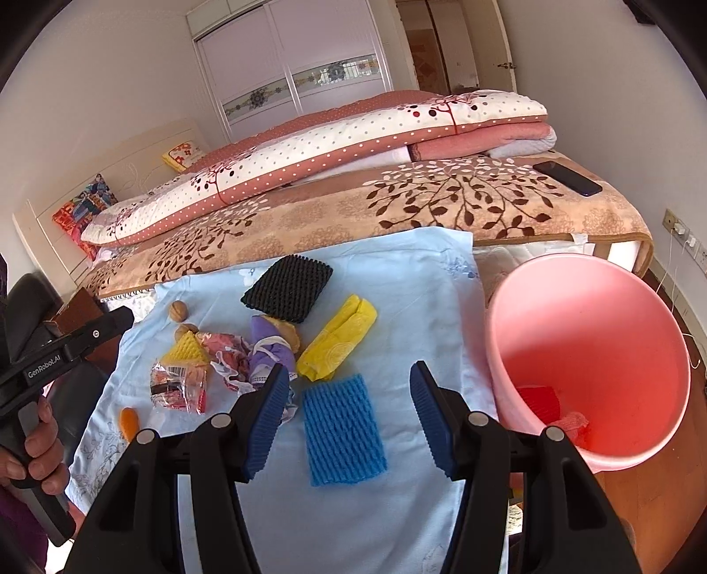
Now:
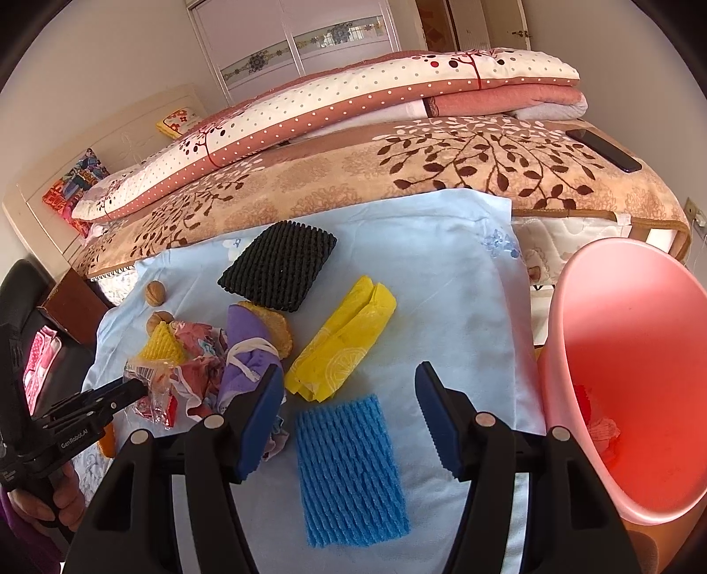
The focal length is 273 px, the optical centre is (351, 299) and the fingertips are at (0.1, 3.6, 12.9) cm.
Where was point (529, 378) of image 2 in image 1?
[476, 361]
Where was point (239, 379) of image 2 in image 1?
[265, 359]
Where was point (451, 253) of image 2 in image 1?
[420, 277]
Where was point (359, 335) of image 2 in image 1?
[349, 334]
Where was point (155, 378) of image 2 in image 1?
[186, 375]
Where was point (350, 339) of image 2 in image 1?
[343, 337]
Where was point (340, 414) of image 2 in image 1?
[335, 388]
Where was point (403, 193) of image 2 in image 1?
[386, 231]
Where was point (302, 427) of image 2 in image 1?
[307, 398]
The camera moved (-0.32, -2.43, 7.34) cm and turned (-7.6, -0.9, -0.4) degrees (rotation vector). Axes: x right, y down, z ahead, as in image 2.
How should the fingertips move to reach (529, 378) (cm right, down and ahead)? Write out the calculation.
In image 1: (476, 361)
Lens distortion: too large to triangulate
Depth ≈ 13.8 cm
Right of the camera ≈ 11.0 cm
Down from the camera ≈ 4.9 cm
Offset = (right, down, depth) − fingertips = (11.0, 4.9, 13.8) − (0.1, 3.6, 12.9) = (10.9, 1.3, 0.9) cm
Between the fingers? no
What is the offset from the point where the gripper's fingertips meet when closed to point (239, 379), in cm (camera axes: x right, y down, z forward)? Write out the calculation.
In image 1: (265, 359)
Lens distortion: small
Without the rotation = (265, 359) rotated by (7.6, 0.9, 0.4) degrees = (271, 321)
Disparity in y = 321 − 379 = -58 px
Pixels from centre = 321 − 299 = 22 px
Depth = (focal length × move down − pixels from centre × move ahead) / disparity = (273 × (-2.43) − 22 × 7.34) / (-58) = (-663.39 − 161.48) / (-58) = -824.87 / (-58) = 14.2 cm
Right of the camera ≈ -6.4 cm
Down from the camera ≈ 4.5 cm
Offset = (right, down, depth) − fingertips = (-6.4, 4.5, 14.2) − (0.1, 3.6, 12.9) = (-6.5, 0.9, 1.3) cm
Between the fingers? no
